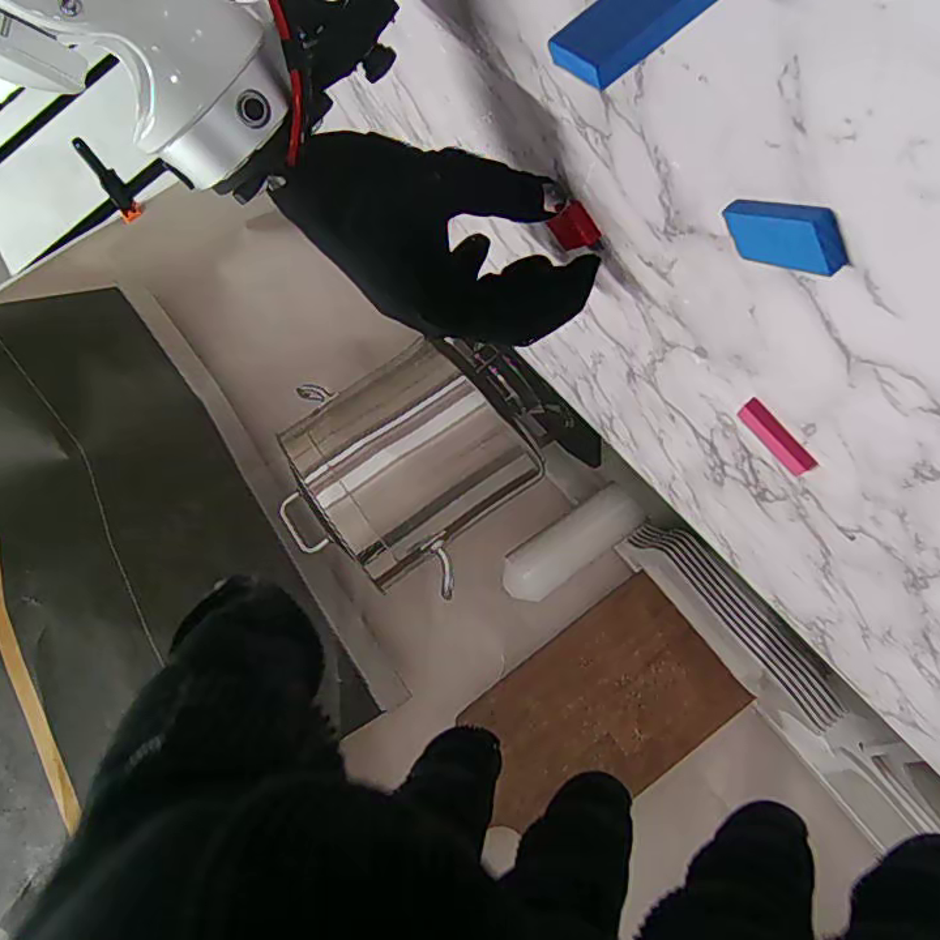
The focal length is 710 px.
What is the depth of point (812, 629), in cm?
58.5
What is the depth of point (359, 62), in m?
0.318
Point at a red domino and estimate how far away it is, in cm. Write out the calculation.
Position in the image: (790, 452)
Edges: (746, 405), (807, 471)
Size in pixels = sqrt((807 - 746)^2 + (471 - 405)^2) = 90 px
True size: about 4.3 cm
Distance = focal length * true size / size in pixels = 710 * 4.3 / 90 = 33.9 cm
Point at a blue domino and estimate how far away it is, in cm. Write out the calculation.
Position in the image: (783, 233)
Edges: (782, 267), (788, 204)
Size in pixels = sqrt((788 - 782)^2 + (267 - 204)^2) = 63 px
True size: about 2.0 cm
Distance = focal length * true size / size in pixels = 710 * 2.0 / 63 = 22.5 cm
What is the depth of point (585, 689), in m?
0.687
